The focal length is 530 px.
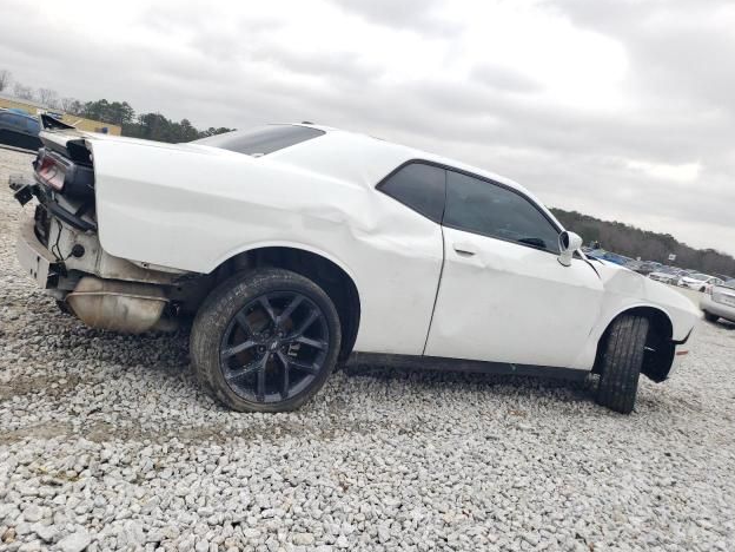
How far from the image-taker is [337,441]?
285 centimetres

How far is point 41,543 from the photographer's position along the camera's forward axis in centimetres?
176

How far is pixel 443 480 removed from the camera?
2.68 m

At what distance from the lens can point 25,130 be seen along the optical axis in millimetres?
18835

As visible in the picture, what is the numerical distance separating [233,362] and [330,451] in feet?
2.44

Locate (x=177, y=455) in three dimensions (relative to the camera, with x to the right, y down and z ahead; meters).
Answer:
(-0.86, 0.81, 2.40)

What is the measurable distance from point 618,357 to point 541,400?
68 cm

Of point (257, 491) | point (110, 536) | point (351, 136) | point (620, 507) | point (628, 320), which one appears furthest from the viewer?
point (628, 320)

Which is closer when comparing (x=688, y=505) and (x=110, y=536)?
(x=110, y=536)

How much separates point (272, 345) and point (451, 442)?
120 cm

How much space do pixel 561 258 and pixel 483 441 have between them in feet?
4.73

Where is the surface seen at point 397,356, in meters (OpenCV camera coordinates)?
(0.19, 0.50, 3.31)

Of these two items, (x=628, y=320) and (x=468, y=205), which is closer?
(x=468, y=205)

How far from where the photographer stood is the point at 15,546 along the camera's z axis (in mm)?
1712

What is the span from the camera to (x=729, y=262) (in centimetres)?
7407

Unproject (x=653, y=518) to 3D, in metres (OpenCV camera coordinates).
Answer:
(1.49, 1.26, 2.77)

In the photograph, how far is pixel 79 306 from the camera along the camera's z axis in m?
2.55

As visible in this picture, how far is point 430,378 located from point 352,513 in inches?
77.8

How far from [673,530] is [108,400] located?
296cm

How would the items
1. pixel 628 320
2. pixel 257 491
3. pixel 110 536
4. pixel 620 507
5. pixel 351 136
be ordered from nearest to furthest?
pixel 110 536
pixel 257 491
pixel 620 507
pixel 351 136
pixel 628 320

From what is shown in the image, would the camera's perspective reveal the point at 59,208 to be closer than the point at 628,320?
Yes

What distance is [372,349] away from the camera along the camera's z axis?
323cm

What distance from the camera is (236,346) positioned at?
282 cm
